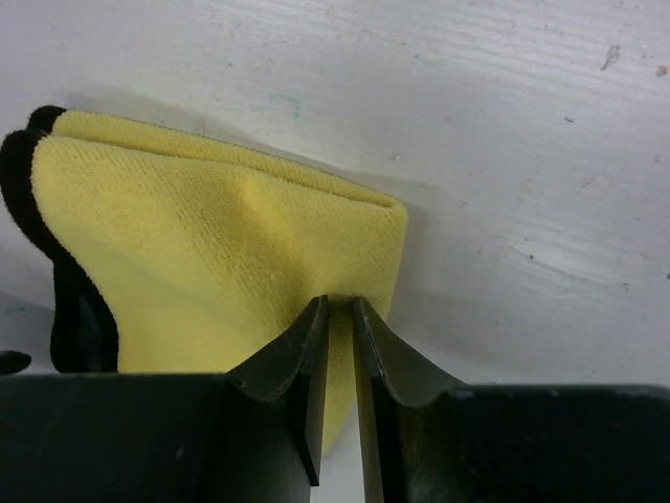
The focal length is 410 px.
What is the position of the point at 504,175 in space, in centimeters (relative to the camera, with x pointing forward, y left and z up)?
(14.4, -5.6, 2.9)

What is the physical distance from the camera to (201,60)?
0.154 metres

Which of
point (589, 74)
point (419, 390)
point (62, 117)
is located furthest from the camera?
point (62, 117)

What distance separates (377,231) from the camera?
0.461ft

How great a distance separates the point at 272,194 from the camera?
14.3 cm

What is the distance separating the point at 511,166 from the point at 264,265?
0.093 m

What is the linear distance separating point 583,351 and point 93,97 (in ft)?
0.734

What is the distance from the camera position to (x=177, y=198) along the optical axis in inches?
5.49

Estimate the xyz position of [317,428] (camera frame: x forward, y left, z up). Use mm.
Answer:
(109, 7, -45)

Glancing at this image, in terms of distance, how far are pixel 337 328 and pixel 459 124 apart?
84 mm

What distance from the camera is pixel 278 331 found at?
6.11 inches

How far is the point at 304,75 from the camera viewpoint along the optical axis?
0.483 ft

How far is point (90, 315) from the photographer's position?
0.623ft

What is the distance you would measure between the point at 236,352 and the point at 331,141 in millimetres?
91

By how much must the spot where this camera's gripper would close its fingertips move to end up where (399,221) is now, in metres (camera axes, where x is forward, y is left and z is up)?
(-0.008, -0.021, 0.030)

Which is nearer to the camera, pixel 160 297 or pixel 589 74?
pixel 589 74

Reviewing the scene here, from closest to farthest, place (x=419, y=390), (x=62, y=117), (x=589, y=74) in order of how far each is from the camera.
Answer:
(x=419, y=390) < (x=589, y=74) < (x=62, y=117)

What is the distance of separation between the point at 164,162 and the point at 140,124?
0.081 ft

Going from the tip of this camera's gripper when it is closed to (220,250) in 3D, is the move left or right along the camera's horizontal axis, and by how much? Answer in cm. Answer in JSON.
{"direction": "left", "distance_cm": 4.2}

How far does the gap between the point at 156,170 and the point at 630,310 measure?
0.581 ft

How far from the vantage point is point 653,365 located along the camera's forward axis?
0.510 feet

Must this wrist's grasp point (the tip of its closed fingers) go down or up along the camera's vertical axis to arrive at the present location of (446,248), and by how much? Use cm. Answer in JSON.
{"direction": "up", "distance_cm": 2.1}

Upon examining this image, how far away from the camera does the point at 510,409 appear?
0.106 ft

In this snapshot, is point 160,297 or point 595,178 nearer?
point 595,178

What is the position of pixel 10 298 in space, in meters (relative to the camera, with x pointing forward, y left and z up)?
(0.224, 0.183, -0.022)

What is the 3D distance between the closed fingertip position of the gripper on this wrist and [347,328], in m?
0.010

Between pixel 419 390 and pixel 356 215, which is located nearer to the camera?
pixel 419 390
